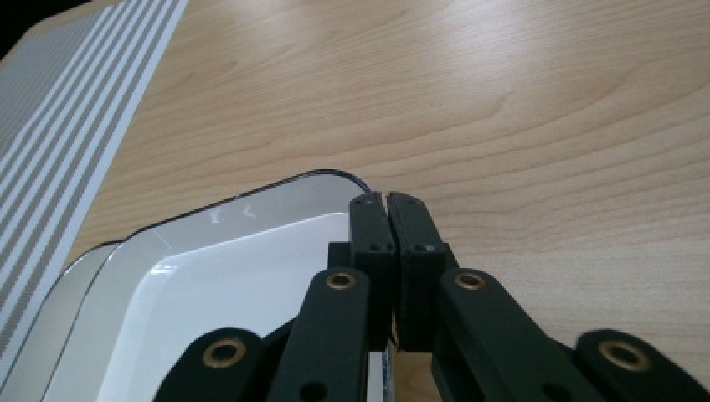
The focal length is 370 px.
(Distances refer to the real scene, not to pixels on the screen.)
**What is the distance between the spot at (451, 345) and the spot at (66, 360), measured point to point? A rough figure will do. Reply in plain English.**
About 19 cm apart.

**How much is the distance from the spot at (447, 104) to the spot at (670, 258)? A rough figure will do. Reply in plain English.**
About 11 cm.

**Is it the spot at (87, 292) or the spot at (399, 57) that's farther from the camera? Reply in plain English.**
The spot at (399, 57) is deeper.

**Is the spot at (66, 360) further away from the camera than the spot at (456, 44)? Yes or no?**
No

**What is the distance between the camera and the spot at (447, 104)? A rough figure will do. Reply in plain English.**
About 19 cm from the camera.

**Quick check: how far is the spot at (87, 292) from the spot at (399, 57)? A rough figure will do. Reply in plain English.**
I get 21 cm.

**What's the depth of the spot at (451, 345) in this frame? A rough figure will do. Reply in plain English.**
That's 7 cm.

